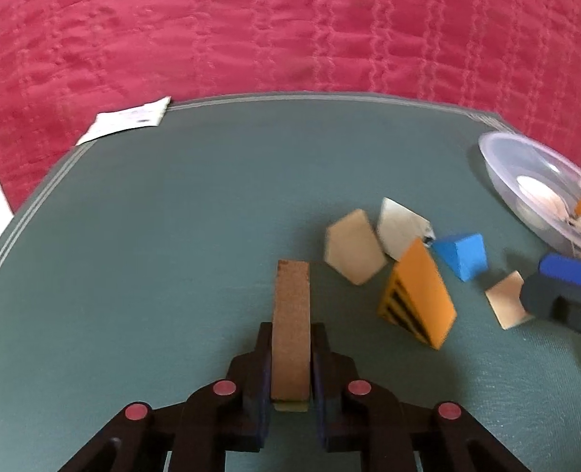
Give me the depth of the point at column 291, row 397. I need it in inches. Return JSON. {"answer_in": 3.5}
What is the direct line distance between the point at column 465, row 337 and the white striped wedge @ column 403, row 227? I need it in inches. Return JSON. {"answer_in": 2.9}
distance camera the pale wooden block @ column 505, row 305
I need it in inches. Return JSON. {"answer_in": 5.6}
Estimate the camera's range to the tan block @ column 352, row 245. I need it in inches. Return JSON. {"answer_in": 6.5}
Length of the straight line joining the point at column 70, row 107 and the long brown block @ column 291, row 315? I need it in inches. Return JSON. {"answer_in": 23.8}
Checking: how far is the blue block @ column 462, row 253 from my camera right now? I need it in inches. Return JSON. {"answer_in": 6.5}
